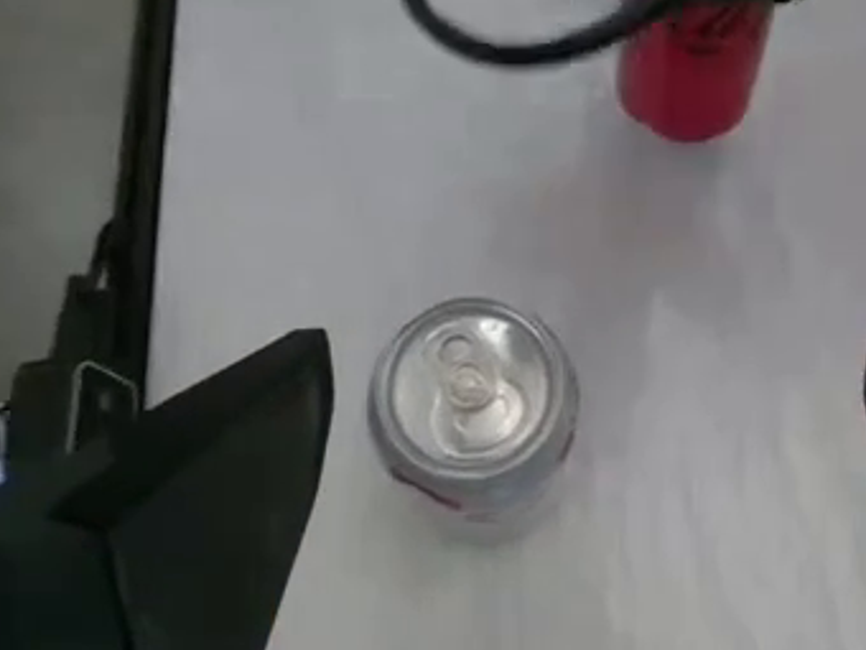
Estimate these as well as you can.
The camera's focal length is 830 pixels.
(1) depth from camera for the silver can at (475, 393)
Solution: 24.3 cm.
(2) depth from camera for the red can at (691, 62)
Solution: 33.9 cm.
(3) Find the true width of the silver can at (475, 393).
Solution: 6.2 cm.
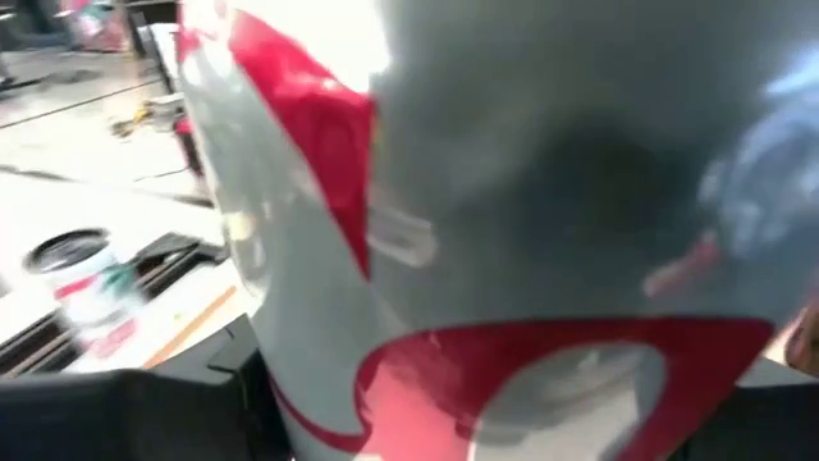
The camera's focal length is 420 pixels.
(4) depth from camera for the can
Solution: 31.3 cm.
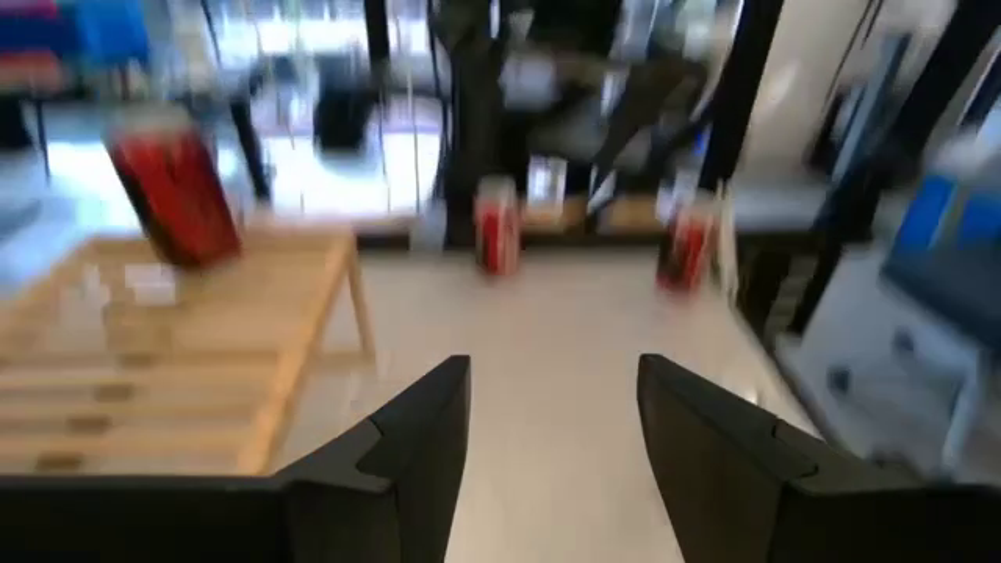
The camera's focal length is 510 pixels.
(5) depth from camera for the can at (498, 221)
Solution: 65.5 cm.
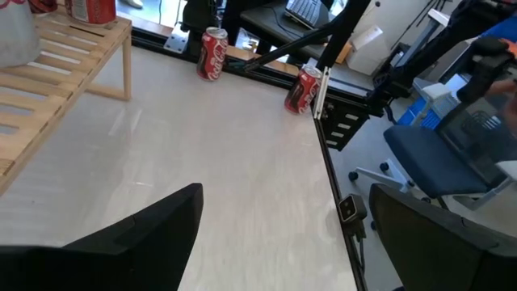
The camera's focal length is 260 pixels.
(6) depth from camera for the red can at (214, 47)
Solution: 63.1 cm.
